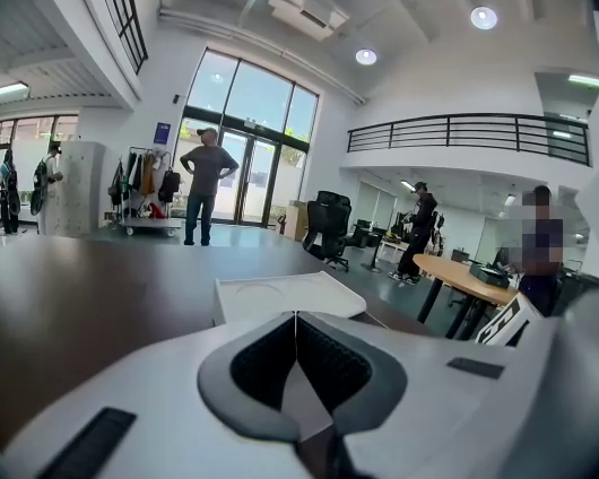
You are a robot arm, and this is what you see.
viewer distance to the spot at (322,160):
5.1 m
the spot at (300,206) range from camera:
4.2 m
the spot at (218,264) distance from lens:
0.5 m
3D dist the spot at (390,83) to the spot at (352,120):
1.8 m
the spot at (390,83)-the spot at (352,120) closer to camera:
the spot at (390,83)
